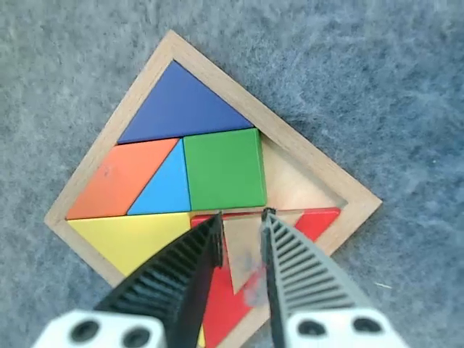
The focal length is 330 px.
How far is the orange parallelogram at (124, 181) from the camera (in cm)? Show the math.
Real size ≈ 2.5 cm
Edges: (101, 164), (140, 192)
Apparent size = √((140 - 101)² + (192 - 164)²) = 48 px
Depth = focal length × real size / apparent size = 330 × 2.5 / 48 = 17.2 cm
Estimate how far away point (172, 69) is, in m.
0.15
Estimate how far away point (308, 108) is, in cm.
14.4
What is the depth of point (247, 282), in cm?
15.4
